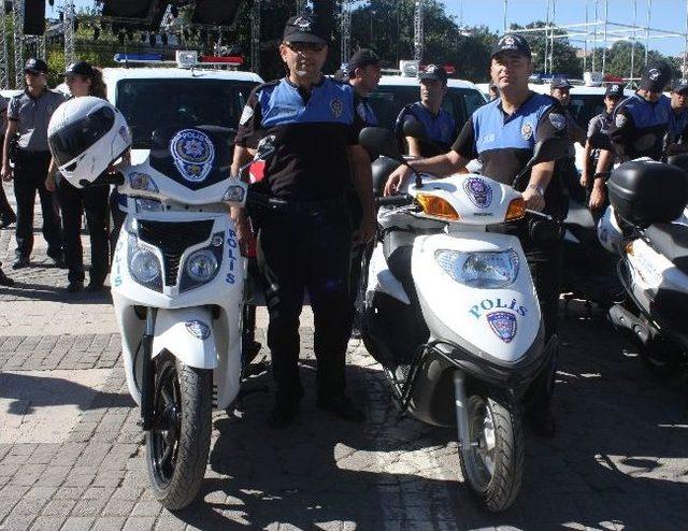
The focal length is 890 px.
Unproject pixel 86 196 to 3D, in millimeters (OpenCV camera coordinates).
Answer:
(-2037, -549, 7016)

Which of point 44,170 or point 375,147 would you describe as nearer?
point 375,147

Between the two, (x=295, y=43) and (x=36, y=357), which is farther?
(x=36, y=357)

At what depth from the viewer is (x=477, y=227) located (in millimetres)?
3672

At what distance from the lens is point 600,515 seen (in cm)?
347

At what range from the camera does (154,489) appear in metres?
3.51

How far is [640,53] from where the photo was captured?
151ft

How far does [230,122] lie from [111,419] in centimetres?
415

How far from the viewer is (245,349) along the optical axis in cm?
452

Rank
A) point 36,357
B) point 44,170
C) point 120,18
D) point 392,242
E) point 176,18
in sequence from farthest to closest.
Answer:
1. point 176,18
2. point 120,18
3. point 44,170
4. point 36,357
5. point 392,242

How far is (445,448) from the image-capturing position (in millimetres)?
4117

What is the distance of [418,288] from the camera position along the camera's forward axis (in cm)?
377

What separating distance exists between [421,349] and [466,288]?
0.33m

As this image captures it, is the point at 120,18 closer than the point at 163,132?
No

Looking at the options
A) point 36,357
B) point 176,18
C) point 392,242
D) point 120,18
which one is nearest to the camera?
point 392,242

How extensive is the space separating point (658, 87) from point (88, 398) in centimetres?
544

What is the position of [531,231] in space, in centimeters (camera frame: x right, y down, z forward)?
(83, -15, 394)

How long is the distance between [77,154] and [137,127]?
4.15m

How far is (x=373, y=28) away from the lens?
40.6 meters

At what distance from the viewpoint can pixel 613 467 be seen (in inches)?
155

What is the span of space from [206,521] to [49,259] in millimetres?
5754

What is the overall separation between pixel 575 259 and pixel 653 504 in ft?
8.66

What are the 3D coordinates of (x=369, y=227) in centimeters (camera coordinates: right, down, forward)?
(13, -19, 448)
